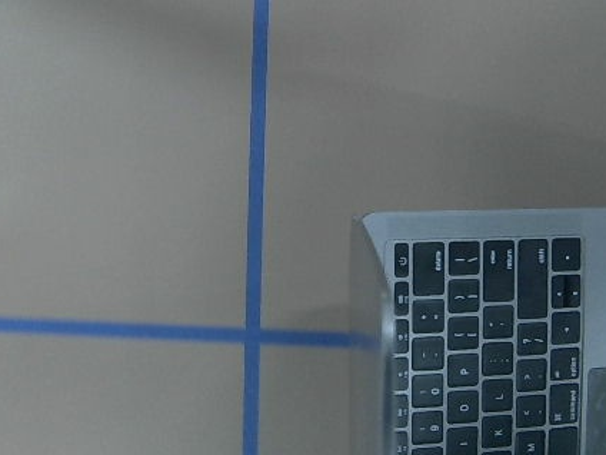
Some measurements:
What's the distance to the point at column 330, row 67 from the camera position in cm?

That's 42.3 cm.

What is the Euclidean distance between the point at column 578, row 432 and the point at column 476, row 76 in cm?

Close to 21.6 cm.

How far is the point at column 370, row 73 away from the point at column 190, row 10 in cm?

Close to 12.9 cm.

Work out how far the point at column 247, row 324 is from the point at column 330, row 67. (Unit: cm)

Close to 17.2 cm.

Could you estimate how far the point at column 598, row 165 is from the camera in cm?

Depth: 39.7 cm.

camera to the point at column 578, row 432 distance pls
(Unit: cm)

Roughly 35.3 cm from the viewpoint.

